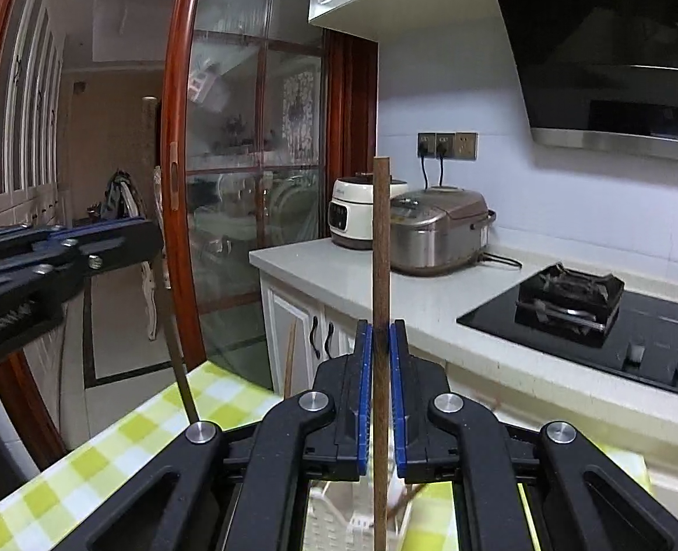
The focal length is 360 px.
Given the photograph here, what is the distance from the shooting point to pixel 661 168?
0.63 meters

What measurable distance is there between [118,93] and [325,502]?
18.051 feet

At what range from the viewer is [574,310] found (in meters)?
0.62

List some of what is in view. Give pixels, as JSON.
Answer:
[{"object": "brown chopstick", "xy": [381, 266]}]

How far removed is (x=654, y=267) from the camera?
705 millimetres

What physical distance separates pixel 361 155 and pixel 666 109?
3.904 ft

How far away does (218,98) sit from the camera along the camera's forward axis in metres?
1.13

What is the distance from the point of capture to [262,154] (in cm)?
132.0

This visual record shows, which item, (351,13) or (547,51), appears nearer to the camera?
(547,51)

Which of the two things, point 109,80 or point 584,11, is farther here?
point 109,80

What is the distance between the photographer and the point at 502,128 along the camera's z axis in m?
1.00

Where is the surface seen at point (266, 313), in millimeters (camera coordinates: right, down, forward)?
(-258, 135, 1256)

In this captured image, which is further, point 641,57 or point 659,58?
point 641,57

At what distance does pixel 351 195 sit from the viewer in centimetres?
115.6

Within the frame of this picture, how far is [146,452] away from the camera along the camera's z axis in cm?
44.7

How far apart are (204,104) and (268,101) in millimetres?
270

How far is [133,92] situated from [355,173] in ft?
14.73

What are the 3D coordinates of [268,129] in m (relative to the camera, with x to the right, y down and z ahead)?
(-0.285, -0.558, 1.303)
